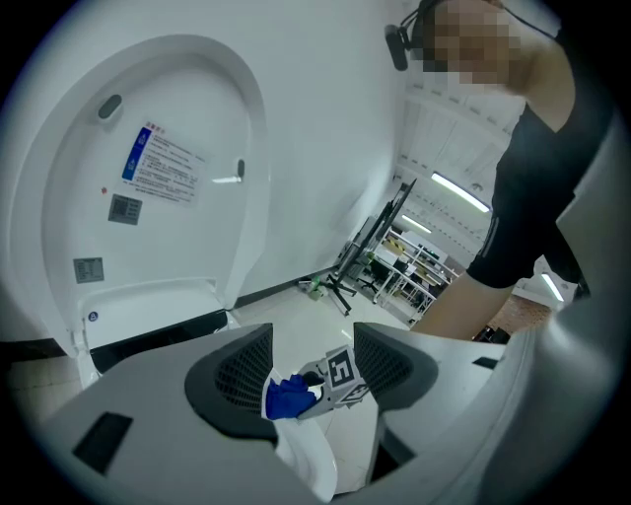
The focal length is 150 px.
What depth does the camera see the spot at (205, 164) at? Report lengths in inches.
8.6

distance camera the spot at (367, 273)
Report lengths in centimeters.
313.5

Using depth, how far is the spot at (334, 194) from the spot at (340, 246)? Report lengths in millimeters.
1235

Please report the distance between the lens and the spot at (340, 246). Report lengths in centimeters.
230.1

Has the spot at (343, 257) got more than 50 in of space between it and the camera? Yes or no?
Yes

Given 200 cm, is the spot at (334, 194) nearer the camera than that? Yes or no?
Yes

